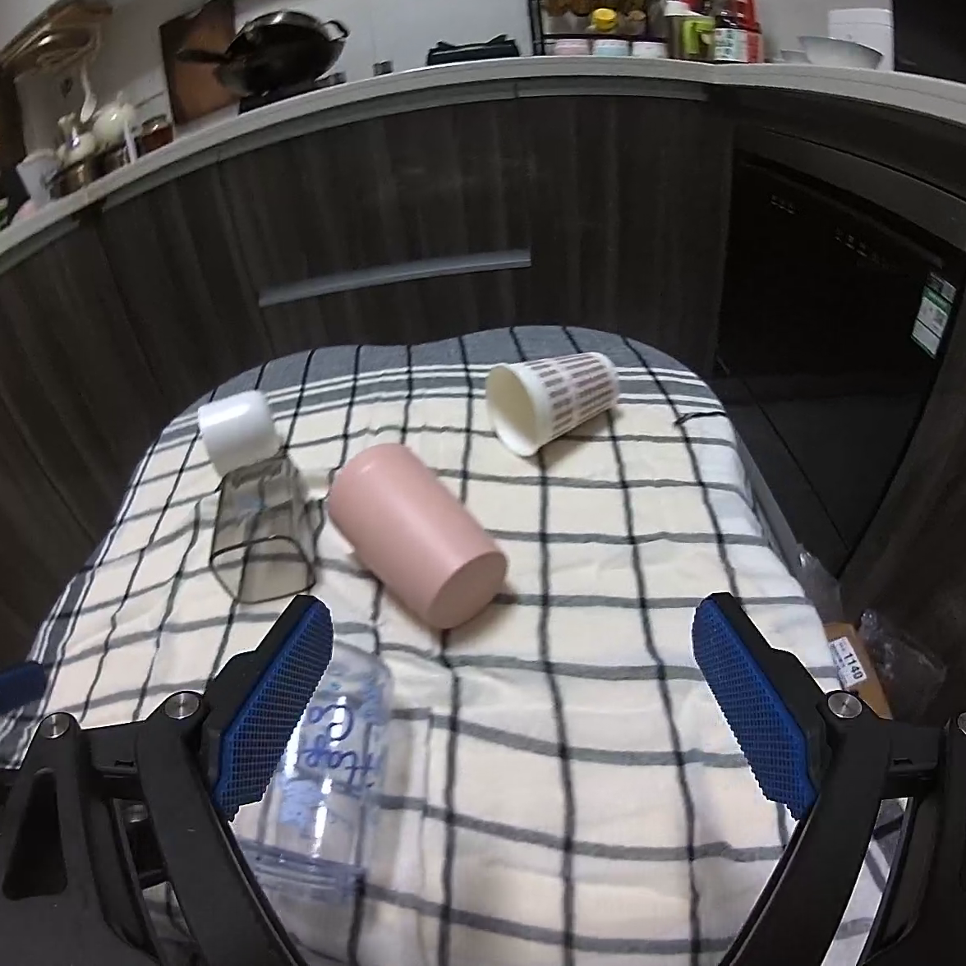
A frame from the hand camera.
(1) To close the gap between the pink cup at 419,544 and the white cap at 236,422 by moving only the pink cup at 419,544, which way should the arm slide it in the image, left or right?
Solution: left
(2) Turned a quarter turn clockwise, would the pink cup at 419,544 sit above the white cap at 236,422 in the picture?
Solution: no
